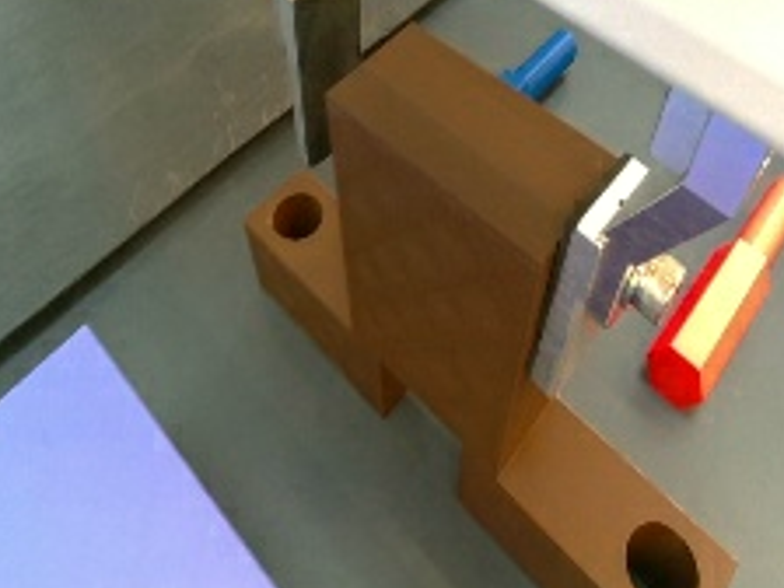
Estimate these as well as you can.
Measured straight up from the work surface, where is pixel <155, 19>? Its height is 1.9 inches.
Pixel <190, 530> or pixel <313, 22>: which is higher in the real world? Pixel <313, 22> is higher.
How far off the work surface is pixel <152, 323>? It's 0.0 inches up.
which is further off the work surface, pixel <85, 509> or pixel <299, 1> Pixel <299, 1> is higher.
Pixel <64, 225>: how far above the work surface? Its height is 0.8 inches.
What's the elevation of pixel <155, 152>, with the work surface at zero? It's 0.8 inches up.
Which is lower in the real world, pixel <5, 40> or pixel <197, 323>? It's pixel <197, 323>.
